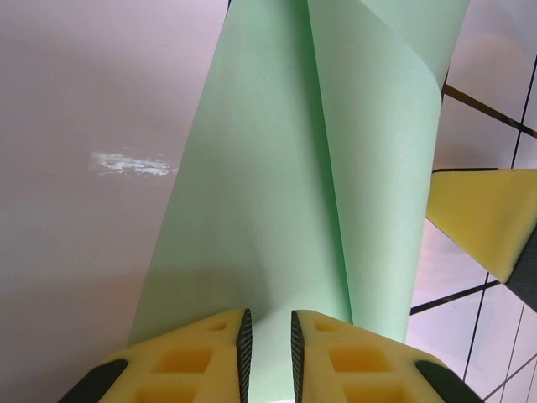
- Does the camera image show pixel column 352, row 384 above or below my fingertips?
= below
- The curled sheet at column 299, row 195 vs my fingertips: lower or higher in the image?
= higher
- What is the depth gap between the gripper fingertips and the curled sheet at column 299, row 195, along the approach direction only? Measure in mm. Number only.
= 21
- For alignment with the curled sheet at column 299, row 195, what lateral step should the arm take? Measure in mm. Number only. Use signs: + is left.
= -8
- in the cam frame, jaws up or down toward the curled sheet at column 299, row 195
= up
